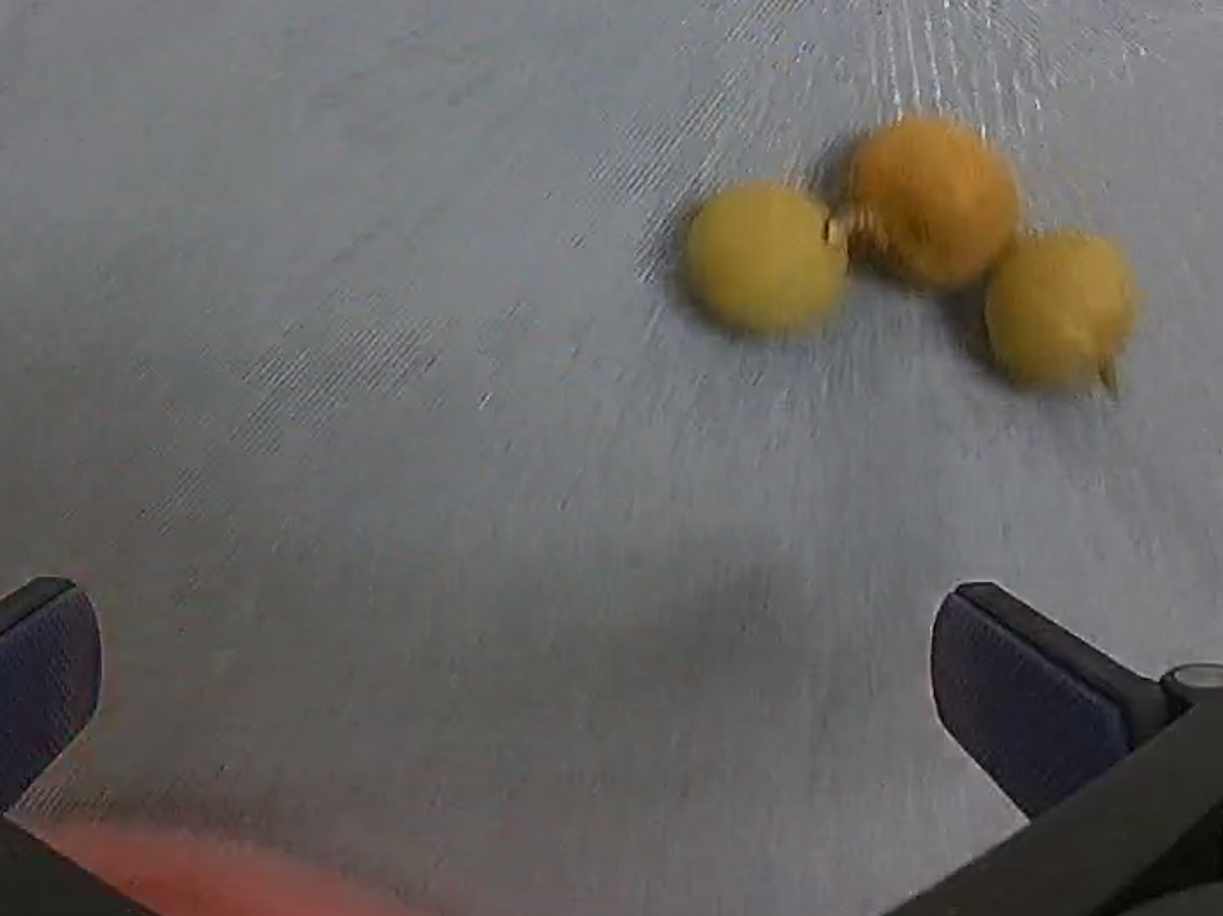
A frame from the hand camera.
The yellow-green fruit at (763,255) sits 21.0 cm from the camera.
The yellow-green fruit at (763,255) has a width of 2.7 cm.
